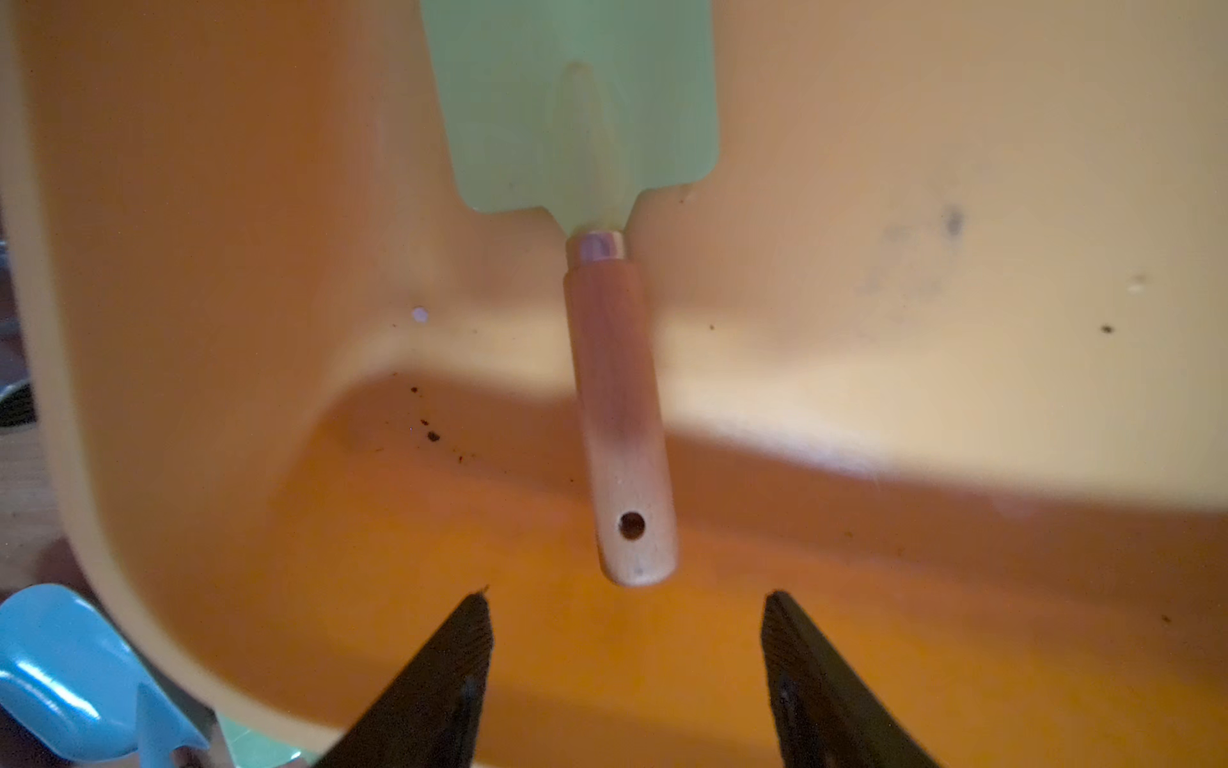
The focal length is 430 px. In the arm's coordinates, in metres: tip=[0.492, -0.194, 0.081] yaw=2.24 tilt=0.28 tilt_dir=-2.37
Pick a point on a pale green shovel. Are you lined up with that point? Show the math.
Pale green shovel: at (577, 86)
Going straight down, the gripper lands at: (623, 561)
Error right in the image ≈ -0.013 m
Error up in the image ≈ 0.116 m
Image right, in the arm's axes = (cos(yaw), sin(yaw)) = (cos(2.24), sin(2.24)) = (-0.620, 0.784)
Image up, in the arm's axes = (-sin(yaw), cos(yaw)) = (-0.784, -0.620)
Move = error right × image right + error up × image up = -0.013 × (-0.620, 0.784) + 0.116 × (-0.784, -0.620) = (-0.083, -0.082) m
Target = tip + move = (0.492, -0.194) + (-0.083, -0.082) = (0.409, -0.276) m
Distance to move = √((-0.083)² + (-0.082)²) = 0.117 m
Lined up (within 0.02 m)? 0.117 ≥ 0.02, so no
